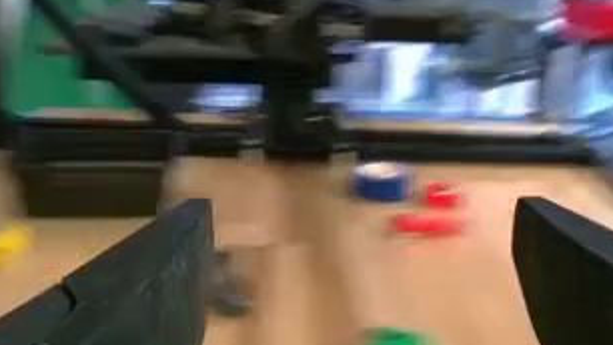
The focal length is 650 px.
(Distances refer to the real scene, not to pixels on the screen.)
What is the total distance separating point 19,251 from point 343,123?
41.5cm

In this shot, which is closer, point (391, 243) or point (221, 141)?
point (391, 243)

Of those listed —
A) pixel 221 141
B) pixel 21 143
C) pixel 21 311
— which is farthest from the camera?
pixel 221 141

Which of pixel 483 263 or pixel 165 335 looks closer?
pixel 165 335

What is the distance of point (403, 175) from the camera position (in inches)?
26.79

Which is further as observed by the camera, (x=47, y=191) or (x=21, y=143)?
(x=21, y=143)

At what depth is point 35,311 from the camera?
0.226 ft

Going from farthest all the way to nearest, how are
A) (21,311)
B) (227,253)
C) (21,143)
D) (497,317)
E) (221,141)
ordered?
(221,141)
(21,143)
(227,253)
(497,317)
(21,311)

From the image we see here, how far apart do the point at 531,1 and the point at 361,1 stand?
316.0 cm

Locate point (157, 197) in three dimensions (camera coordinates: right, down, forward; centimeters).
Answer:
(-13.8, 2.2, 61.0)

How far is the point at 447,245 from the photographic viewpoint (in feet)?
1.92

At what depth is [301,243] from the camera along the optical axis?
57.6cm

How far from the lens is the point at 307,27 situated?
0.56 metres

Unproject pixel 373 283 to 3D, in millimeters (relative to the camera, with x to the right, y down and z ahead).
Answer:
(53, 86, 520)

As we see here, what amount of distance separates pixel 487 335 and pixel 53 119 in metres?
0.59

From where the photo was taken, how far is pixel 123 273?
3.07 inches

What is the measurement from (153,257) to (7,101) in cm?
75.5

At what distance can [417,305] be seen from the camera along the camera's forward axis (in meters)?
0.49

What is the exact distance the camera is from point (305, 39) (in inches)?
22.49

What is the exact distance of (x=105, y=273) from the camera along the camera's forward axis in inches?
3.07

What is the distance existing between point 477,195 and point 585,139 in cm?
24.0

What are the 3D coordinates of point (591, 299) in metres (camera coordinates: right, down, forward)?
(0.036, 0.016, 0.083)

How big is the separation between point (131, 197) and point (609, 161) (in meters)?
0.55
